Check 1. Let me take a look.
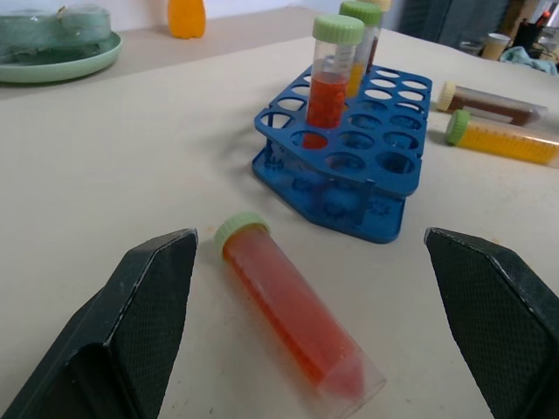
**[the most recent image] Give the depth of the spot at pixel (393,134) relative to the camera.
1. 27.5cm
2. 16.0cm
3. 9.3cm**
1

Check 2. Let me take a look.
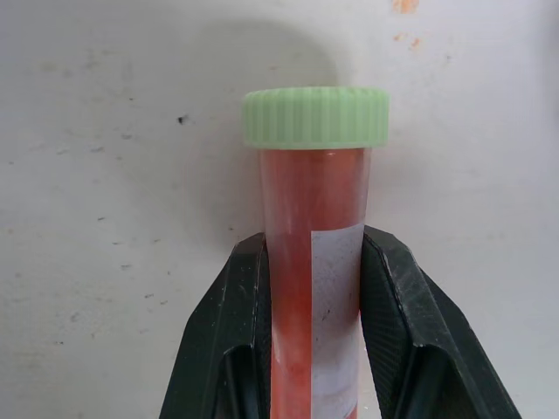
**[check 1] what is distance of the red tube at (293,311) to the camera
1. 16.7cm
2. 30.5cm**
1

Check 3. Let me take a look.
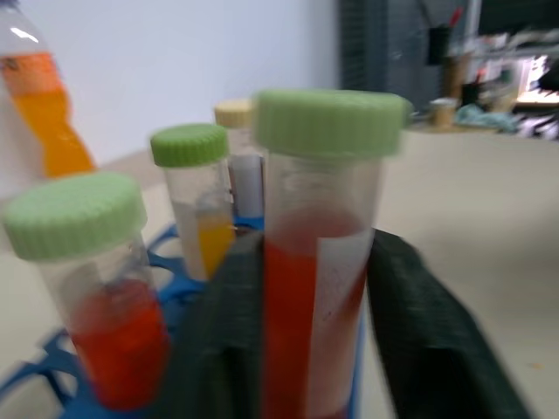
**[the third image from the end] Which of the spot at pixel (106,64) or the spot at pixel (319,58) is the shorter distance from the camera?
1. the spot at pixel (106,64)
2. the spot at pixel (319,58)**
2

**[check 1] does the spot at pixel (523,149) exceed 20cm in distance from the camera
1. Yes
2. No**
1

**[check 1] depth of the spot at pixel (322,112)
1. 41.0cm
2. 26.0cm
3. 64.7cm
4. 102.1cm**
2

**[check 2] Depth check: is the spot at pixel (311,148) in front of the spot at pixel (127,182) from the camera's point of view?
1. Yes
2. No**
1

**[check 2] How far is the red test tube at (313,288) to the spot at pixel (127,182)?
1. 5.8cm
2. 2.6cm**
1

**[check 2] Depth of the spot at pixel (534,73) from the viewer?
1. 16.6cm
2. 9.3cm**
2

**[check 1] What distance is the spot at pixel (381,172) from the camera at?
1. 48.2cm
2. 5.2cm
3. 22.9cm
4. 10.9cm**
3

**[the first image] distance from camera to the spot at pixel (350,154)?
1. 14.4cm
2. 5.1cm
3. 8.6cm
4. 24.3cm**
4

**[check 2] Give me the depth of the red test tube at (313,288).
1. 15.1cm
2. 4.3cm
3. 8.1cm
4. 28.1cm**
3

